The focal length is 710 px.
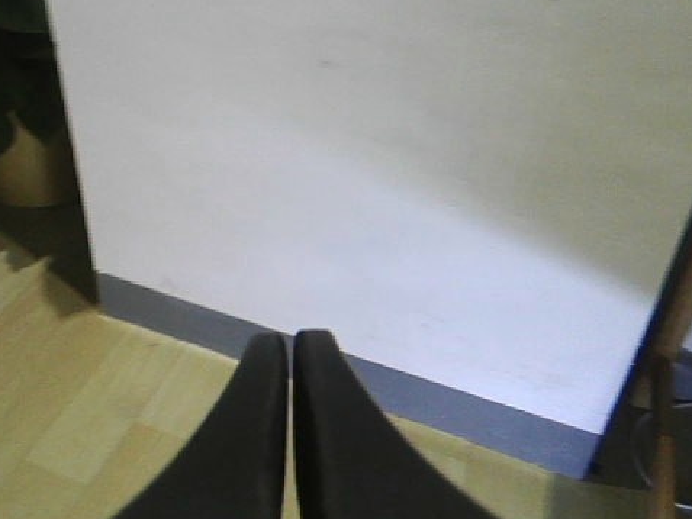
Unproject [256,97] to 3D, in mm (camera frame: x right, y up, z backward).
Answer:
(-127, 229, -998)

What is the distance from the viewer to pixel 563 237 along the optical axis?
97.3cm

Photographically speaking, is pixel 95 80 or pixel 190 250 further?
pixel 190 250

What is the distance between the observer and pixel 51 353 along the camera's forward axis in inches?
53.21

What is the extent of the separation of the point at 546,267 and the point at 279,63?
457mm

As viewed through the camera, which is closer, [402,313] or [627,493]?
[402,313]

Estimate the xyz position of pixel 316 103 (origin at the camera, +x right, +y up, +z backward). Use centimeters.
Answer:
(-3.9, 21.4, -97.1)

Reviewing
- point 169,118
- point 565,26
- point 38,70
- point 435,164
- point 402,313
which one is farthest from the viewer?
point 38,70

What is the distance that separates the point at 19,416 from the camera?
48.70 inches

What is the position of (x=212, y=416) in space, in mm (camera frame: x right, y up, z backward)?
(-16, -19, -88)

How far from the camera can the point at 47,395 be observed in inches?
50.19

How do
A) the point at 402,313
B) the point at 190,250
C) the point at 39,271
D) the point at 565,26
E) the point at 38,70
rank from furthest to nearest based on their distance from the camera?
the point at 39,271
the point at 38,70
the point at 190,250
the point at 402,313
the point at 565,26

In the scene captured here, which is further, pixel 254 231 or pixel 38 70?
pixel 38 70

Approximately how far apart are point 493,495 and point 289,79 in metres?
0.725

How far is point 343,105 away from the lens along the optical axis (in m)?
0.960

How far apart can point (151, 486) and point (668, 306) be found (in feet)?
4.325

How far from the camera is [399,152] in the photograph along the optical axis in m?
0.976

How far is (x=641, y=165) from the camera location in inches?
34.68

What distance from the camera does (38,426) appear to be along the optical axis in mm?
1224

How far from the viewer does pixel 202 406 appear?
1288 mm

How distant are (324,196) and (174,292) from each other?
42.0 centimetres

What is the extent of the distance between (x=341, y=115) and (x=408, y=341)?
40.9 centimetres

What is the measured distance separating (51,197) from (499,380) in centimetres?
110.8
